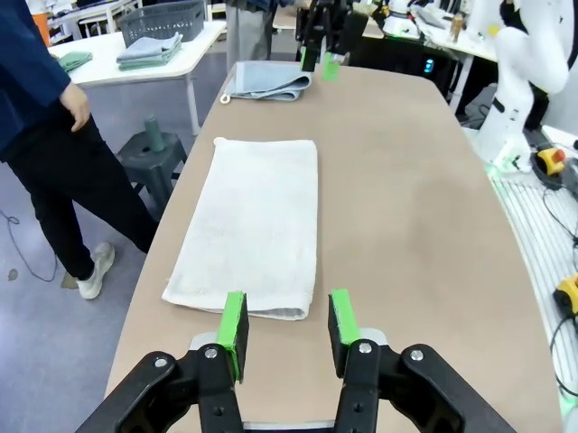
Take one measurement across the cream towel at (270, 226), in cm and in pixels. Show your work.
True size ≈ 19.0 cm
Edges: (191, 218), (316, 232)
Apparent size = √((316 − 191)² + (232 − 218)²) = 126 px
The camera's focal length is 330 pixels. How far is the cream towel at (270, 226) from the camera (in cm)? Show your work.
Distance from the camera = focal length × true size ÷ apparent size = 330 × 19.0 ÷ 126 = 49.8 cm
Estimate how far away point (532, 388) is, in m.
0.31
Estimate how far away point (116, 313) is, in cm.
128.0
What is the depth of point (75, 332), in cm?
119.5
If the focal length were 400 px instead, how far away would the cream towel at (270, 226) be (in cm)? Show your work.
Distance from the camera = focal length × true size ÷ apparent size = 400 × 19.0 ÷ 126 = 60.3 cm
